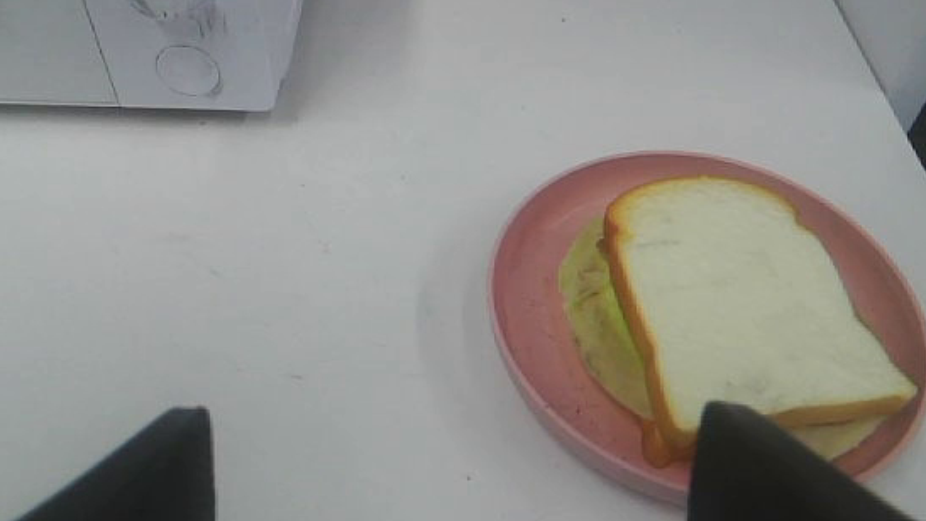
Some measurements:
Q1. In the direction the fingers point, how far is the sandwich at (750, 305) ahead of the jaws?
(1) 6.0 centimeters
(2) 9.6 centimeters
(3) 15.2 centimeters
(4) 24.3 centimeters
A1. (4) 24.3 centimeters

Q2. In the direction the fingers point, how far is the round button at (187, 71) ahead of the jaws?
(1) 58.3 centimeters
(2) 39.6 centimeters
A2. (2) 39.6 centimeters

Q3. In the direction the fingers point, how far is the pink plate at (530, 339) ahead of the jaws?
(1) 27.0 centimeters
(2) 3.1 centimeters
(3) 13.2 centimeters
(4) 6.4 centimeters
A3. (1) 27.0 centimeters

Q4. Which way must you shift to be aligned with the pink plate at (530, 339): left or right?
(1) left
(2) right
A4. (2) right

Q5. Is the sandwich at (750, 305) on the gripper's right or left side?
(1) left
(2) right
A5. (2) right

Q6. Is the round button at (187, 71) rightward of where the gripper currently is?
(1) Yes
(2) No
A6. (2) No

